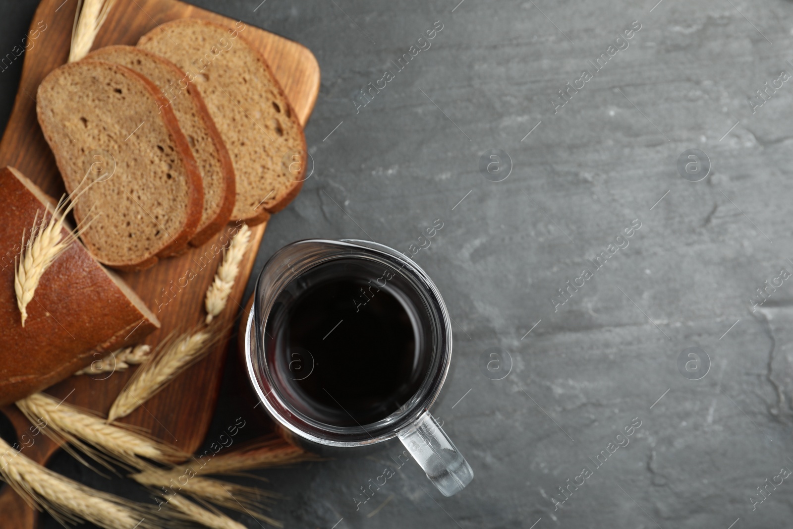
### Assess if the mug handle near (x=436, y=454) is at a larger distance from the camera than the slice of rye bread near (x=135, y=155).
No.

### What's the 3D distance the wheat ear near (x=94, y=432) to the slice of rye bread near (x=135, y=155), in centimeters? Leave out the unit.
16.0

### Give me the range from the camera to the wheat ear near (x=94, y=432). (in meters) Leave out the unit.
0.408

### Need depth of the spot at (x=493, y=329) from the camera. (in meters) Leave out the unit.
0.453

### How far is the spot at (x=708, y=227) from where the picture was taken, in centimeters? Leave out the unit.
46.8

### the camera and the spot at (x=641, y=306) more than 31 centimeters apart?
Yes.

